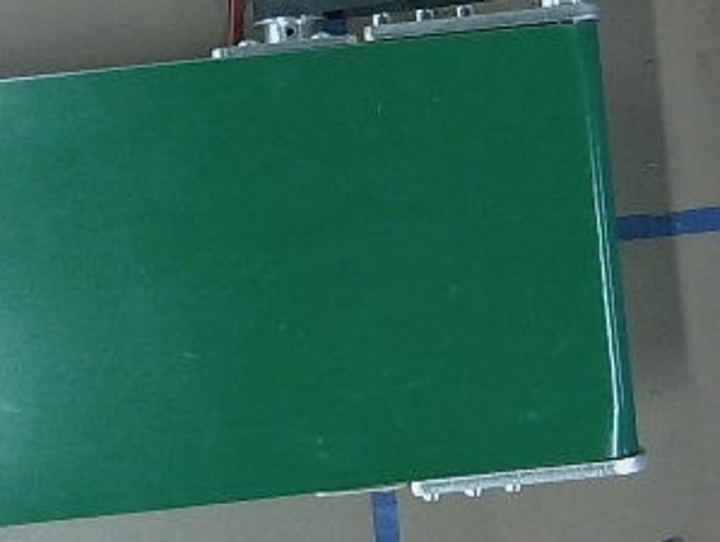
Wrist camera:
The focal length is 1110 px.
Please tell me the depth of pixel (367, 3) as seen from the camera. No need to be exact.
about 38 cm
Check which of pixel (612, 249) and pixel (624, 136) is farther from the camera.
pixel (624, 136)
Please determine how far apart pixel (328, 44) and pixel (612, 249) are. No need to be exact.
about 12 cm
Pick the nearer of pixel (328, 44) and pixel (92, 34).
pixel (328, 44)
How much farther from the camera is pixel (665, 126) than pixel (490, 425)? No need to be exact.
about 6 cm
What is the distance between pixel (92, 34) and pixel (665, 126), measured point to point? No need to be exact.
about 23 cm
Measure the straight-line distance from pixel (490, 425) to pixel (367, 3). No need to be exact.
about 15 cm
